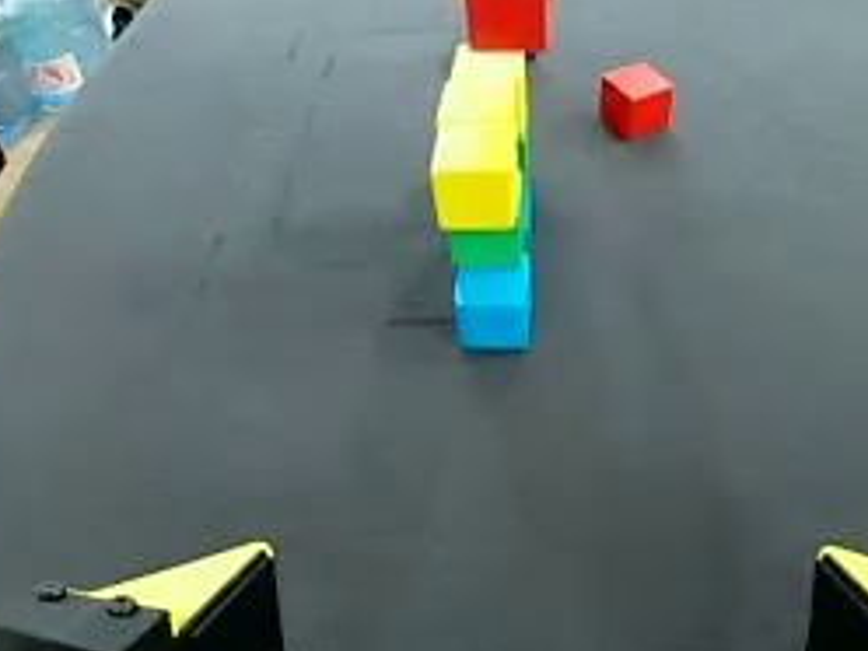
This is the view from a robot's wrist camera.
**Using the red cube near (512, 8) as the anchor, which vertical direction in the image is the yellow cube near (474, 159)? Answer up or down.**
Down.

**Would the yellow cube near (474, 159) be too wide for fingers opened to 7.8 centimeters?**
No.

